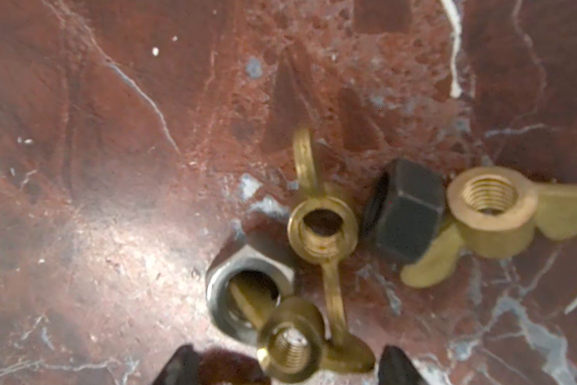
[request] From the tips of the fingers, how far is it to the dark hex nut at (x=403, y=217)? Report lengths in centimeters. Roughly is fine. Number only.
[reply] 5
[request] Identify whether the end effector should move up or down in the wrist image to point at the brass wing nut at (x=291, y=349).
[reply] up
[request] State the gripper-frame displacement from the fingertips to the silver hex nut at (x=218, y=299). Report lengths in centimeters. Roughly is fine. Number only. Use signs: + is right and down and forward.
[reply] [-2, -1, +1]
